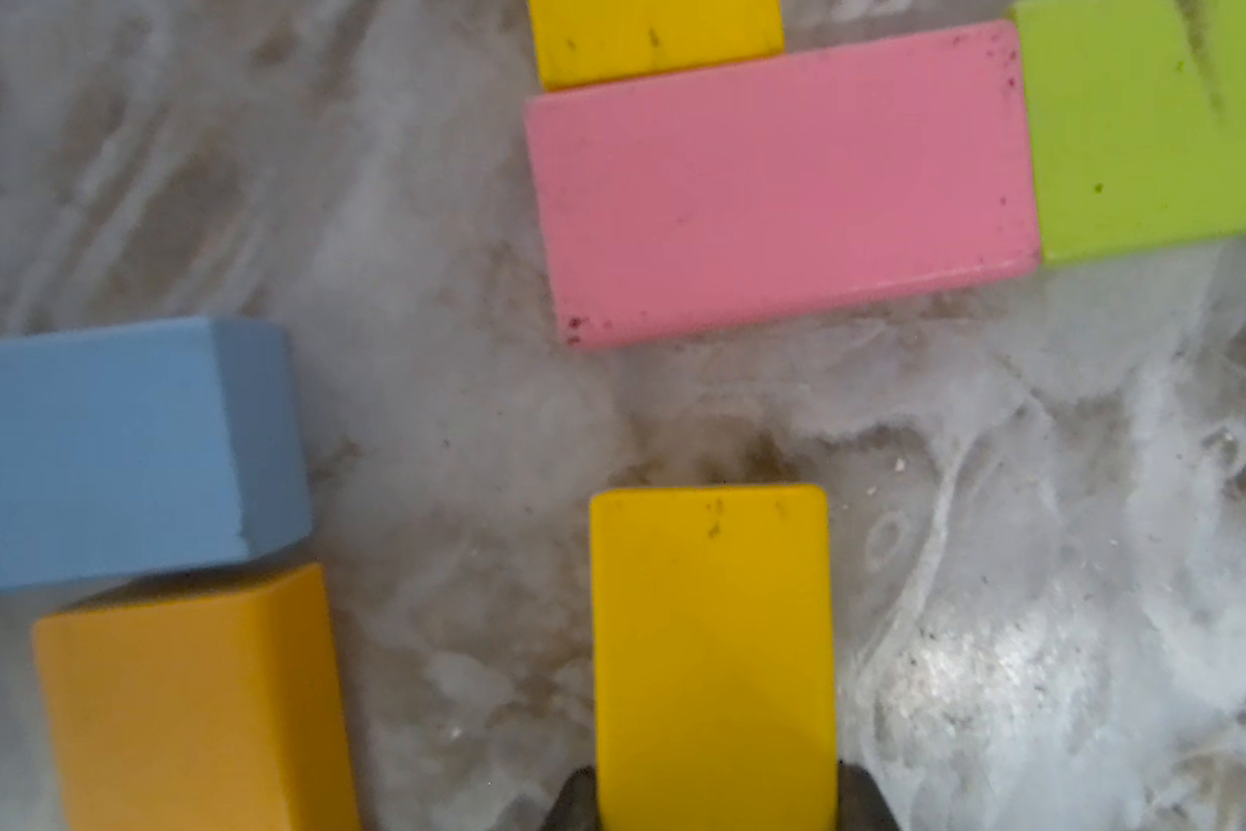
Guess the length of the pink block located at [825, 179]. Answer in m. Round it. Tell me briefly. 0.06 m.
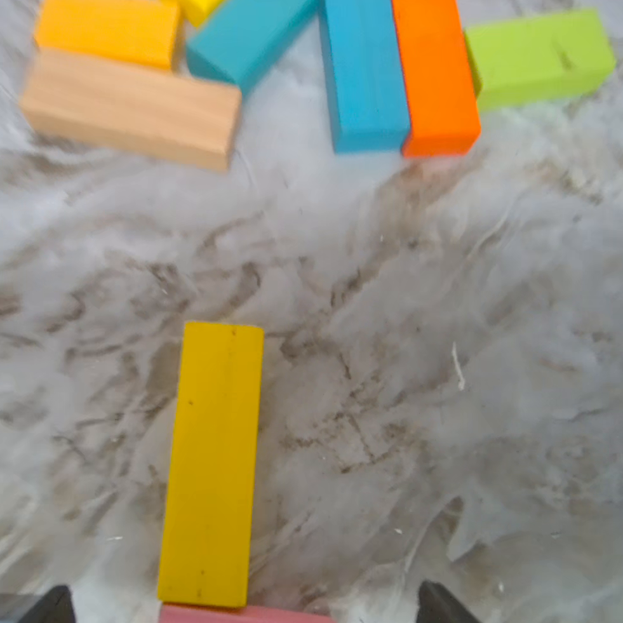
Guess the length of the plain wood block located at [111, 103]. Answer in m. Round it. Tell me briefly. 0.09 m.
